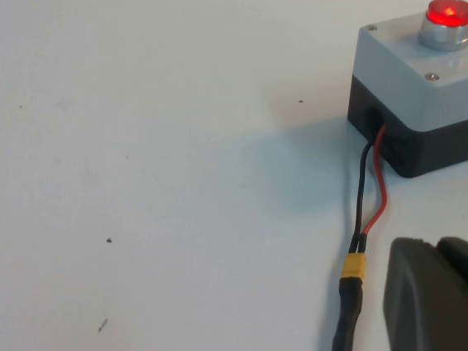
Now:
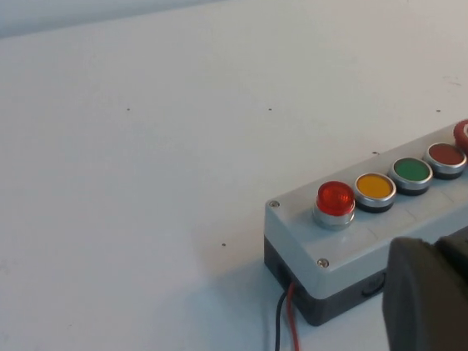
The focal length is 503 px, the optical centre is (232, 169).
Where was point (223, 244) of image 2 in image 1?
[300, 101]
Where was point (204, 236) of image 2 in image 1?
[278, 93]
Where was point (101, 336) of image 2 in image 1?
[160, 168]
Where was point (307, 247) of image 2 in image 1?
[412, 63]
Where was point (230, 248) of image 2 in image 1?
[308, 105]
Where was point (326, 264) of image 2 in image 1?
[435, 79]
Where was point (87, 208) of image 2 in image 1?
[153, 64]
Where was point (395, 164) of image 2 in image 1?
out of view
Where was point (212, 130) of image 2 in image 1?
[292, 7]
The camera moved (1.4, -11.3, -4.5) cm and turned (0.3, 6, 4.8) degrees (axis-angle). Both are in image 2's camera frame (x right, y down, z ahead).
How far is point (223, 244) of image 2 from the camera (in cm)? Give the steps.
Same point in image 1: (300, 101)
Lens distortion: small
With the camera's turn undone = (300, 101) rotated by (-0.3, -6, -4.8) degrees = (241, 101)
Parallax in y = 101 − 244 = -143 px
Pixels from centre = 101 − 169 = -68 px
Depth = (focal length × move down − pixels from centre × move ahead) / parallax = (503 × (-11.3) − (-68) × (-4.5)) / (-143) = (-5683.9 − 306) / (-143) = -5989.9 / (-143) = 41.9 cm
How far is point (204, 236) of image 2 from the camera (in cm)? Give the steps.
Same point in image 1: (278, 93)
Lens distortion: small
With the camera's turn undone = (278, 93) rotated by (-0.3, -6, -4.8) degrees = (219, 95)
Parallax in y = 95 − 236 = -141 px
Pixels from centre = 95 − 169 = -74 px
Depth = (focal length × move down − pixels from centre × move ahead) / parallax = (503 × (-11.3) − (-74) × (-4.5)) / (-141) = (-5683.9 − 333) / (-141) = -6016.9 / (-141) = 42.7 cm
